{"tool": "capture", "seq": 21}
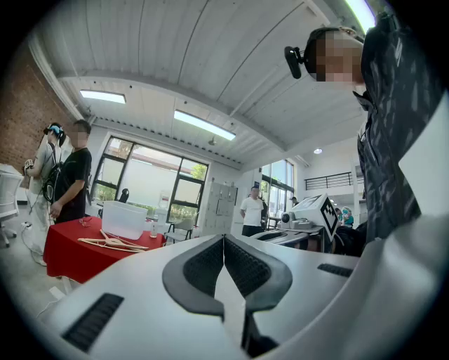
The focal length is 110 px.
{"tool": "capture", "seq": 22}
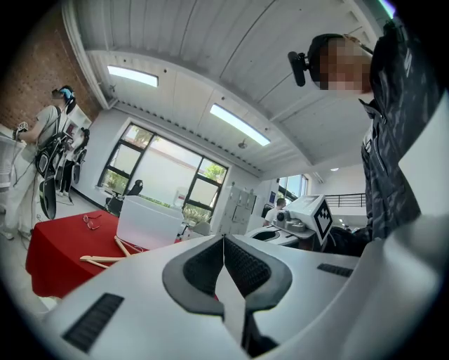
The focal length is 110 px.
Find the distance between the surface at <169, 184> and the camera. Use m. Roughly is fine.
2.8 m
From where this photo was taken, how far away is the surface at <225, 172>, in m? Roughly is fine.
3.4 m
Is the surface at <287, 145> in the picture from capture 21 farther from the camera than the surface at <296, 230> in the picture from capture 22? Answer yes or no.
yes
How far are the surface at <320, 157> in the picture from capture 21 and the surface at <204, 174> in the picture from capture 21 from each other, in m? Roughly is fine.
4.8 m
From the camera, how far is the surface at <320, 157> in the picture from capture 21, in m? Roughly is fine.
3.6 m
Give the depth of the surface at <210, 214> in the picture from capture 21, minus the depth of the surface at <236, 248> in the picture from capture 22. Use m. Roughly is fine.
2.7 m
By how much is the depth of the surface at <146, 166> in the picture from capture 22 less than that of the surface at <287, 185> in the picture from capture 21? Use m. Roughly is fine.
1.7 m
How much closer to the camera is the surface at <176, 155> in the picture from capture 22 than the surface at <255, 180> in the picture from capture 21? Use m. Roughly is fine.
0.6 m
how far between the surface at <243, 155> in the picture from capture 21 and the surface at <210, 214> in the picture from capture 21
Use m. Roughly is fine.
2.1 m
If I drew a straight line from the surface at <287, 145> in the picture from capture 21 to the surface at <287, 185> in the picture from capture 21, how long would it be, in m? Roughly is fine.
2.2 m
